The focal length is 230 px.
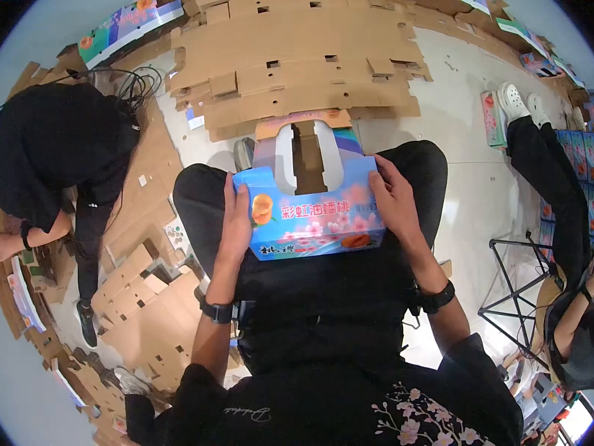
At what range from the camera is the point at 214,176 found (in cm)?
48.6

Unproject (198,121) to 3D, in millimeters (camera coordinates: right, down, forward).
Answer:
(-326, -344, 658)

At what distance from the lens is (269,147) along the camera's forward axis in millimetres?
530

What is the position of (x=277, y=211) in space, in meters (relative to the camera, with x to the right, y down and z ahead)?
(-0.033, -0.019, 0.388)

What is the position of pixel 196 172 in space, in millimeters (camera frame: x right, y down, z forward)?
(-236, -122, 493)

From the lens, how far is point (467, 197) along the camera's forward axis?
734 mm

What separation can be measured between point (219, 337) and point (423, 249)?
1.219 feet

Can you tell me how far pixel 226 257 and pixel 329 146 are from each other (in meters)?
0.321

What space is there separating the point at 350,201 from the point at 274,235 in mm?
141

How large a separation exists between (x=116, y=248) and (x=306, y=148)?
85.1cm

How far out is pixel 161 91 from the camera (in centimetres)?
63.9

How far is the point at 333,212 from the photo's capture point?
376mm

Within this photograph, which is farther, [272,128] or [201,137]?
[201,137]

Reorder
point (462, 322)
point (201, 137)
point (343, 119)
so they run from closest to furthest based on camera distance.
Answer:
1. point (462, 322)
2. point (343, 119)
3. point (201, 137)

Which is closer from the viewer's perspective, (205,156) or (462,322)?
(462,322)

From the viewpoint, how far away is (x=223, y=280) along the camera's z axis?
1.160ft

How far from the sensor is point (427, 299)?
0.330m

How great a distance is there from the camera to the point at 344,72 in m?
0.557

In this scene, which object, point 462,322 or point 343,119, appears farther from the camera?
point 343,119

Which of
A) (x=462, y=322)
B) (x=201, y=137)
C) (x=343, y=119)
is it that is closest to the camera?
(x=462, y=322)

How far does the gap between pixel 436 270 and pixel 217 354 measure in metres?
0.399

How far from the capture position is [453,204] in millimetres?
741

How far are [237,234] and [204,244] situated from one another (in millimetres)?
164
